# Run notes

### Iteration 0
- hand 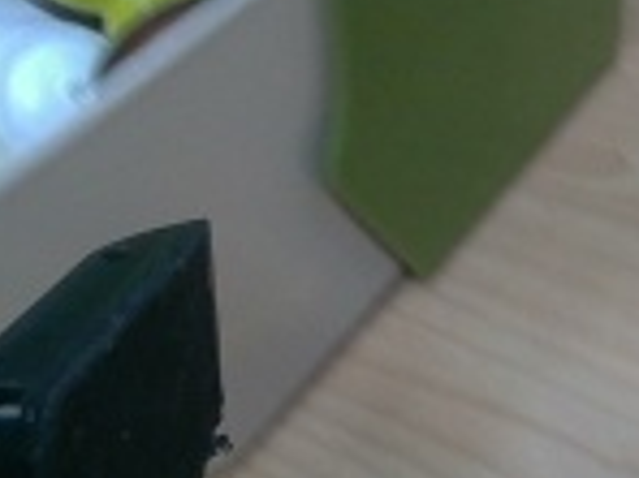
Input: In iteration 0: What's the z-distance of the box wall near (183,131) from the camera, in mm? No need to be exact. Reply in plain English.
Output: Approximately 165 millimetres.

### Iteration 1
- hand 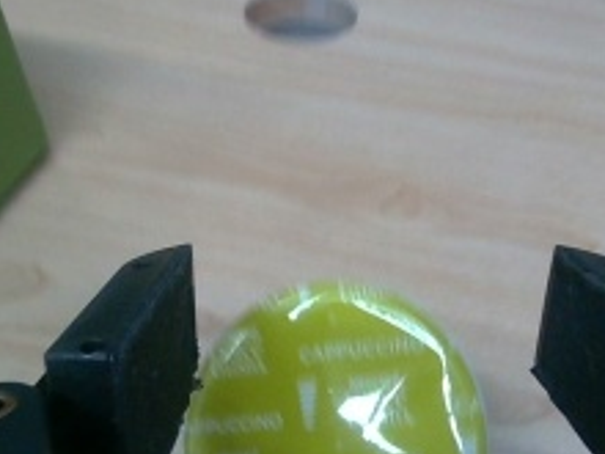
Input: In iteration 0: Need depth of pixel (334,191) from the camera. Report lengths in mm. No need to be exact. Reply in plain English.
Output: 212 millimetres, roughly.
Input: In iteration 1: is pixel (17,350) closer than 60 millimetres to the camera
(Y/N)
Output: N
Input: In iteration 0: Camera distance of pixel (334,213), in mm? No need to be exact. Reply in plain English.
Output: 218 millimetres, roughly.
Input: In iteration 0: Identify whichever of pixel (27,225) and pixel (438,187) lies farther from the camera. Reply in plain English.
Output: Pixel (438,187) is further away.
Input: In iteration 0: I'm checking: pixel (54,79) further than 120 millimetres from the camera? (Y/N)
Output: Y
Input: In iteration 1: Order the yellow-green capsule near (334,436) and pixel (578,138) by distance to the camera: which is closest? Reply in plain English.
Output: It looks like the yellow-green capsule near (334,436) is nearer.
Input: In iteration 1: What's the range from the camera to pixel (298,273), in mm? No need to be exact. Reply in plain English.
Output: About 167 millimetres.
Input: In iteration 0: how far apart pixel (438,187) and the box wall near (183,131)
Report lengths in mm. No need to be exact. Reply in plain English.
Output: Roughly 95 millimetres.
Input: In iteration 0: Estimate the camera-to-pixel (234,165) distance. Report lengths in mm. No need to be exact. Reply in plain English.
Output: 181 millimetres or so.
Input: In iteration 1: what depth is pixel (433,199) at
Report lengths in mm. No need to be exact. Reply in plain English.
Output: Approximately 189 millimetres.
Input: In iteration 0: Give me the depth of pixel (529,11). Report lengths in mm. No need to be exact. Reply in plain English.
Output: It's about 247 millimetres away.
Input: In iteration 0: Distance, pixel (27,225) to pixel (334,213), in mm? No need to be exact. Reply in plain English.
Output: Approximately 83 millimetres.
